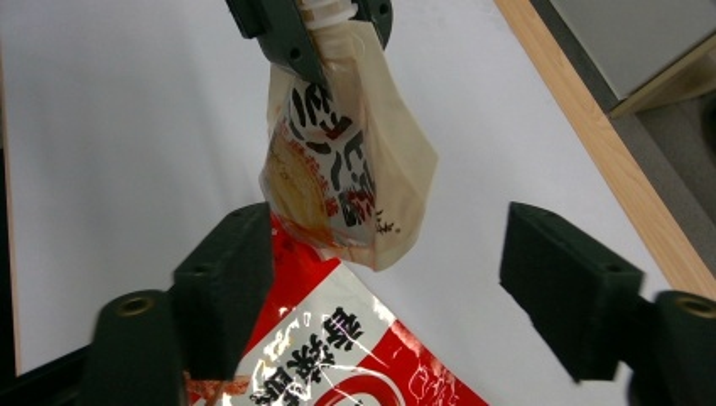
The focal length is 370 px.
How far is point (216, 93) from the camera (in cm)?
31.5
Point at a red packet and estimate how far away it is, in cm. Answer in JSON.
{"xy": [335, 354], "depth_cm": 24.6}
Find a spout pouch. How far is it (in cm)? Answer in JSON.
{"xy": [335, 159], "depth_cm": 12.2}
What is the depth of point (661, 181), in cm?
126.9
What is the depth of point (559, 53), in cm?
47.5
